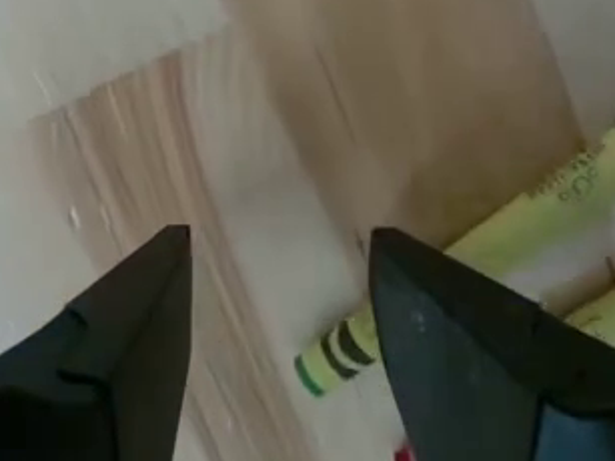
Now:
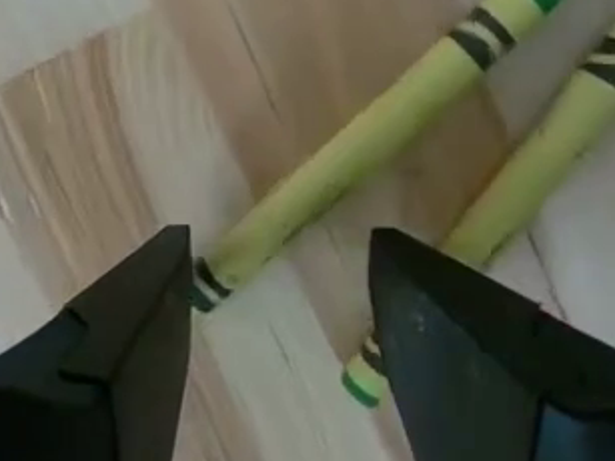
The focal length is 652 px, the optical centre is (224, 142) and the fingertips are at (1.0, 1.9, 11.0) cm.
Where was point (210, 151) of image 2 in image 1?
[282, 166]
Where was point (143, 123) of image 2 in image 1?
[216, 138]
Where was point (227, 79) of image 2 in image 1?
[302, 97]
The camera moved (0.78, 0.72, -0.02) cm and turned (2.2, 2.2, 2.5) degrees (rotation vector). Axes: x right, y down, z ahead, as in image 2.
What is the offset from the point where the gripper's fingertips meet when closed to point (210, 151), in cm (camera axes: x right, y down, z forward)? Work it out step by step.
Same point in image 1: (282, 166)
Lens distortion: small
Corrected for the turn = (282, 166) rotated by (-2.2, -2.2, -2.5) degrees = (258, 189)
Shift in x = 258 - 210 = 48 px
Pixels from centre = 258 - 224 = 34 px
Depth = (focal length · move right - pixels from centre · move ahead) / shift = (652 · 0.78 - 34 · (-0.02)) / 48 = (508.56 - (-0.68)) / 48 = 509.24 / 48 = 10.6 cm
Right of the camera = (x - centre x) · depth / focal length = (210 - 224) · 10.6 / 652 = -0.2 cm
Down from the camera = (y - centre y) · depth / focal length = (151 - 142) · 10.6 / 652 = 0.1 cm
From the fingertips = (right, down, depth) - fingertips = (-0.2, 0.1, 10.6) - (1.0, 1.9, 11.0) = (-1.2, -1.8, -0.4) cm
Between the fingers? maybe
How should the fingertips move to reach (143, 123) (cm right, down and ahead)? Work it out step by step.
Same point in image 1: (216, 138)
Lens distortion: small
Corrected for the turn = (216, 138) rotated by (-2.2, -2.2, -2.5) degrees = (191, 164)
Shift in x = 191 - 143 = 48 px
Pixels from centre = 191 - 224 = -33 px
Depth = (focal length · move right - pixels from centre · move ahead) / shift = (652 · 0.78 - (-33) · (-0.02)) / 48 = (508.56 - 0.66) / 48 = 507.9 / 48 = 10.6 cm
Right of the camera = (x - centre x) · depth / focal length = (143 - 224) · 10.6 / 652 = -1.3 cm
Down from the camera = (y - centre y) · depth / focal length = (123 - 142) · 10.6 / 652 = -0.3 cm
From the fingertips = (right, down, depth) - fingertips = (-1.3, -0.3, 10.6) - (1.0, 1.9, 11.0) = (-2.3, -2.2, -0.4) cm
Between the fingers? no
